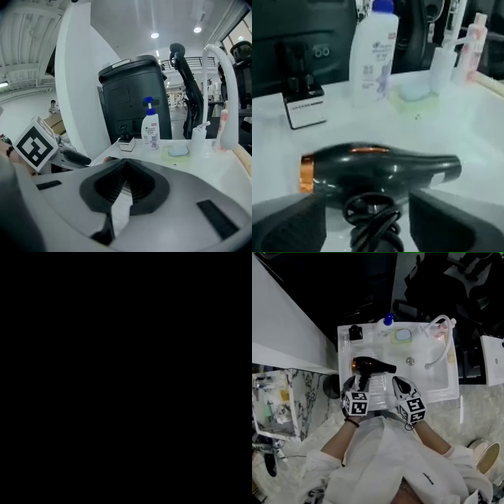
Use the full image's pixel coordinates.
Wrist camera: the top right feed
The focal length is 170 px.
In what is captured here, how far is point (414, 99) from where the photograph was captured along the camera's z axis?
0.381 metres

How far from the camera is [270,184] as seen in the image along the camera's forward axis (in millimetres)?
186

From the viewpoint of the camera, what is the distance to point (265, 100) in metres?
0.299

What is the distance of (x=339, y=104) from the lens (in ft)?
1.107

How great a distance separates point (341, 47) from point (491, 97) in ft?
1.601

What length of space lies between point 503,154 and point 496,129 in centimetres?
8.0

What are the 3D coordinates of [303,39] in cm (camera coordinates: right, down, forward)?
(-19.9, -23.0, 39.0)

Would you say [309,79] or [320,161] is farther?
[309,79]

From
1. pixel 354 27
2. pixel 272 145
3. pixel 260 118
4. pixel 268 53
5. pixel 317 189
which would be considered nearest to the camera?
pixel 317 189

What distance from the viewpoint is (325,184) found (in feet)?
0.550

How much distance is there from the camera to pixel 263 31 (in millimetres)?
316

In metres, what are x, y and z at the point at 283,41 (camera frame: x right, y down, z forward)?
(-0.241, -0.213, 0.360)

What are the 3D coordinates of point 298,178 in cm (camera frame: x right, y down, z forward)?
(-10.2, 7.1, 20.4)

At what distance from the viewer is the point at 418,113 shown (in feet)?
1.229

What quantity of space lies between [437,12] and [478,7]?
1.218 meters

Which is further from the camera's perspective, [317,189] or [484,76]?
[484,76]

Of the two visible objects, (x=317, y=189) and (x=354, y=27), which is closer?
(x=317, y=189)

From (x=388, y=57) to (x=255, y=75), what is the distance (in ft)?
1.125

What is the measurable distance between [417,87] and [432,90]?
0.132 feet

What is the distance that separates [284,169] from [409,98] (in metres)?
0.290

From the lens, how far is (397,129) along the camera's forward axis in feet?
1.064

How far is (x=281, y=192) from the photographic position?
0.599 feet

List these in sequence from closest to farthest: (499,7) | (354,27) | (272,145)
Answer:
(272,145) < (354,27) < (499,7)
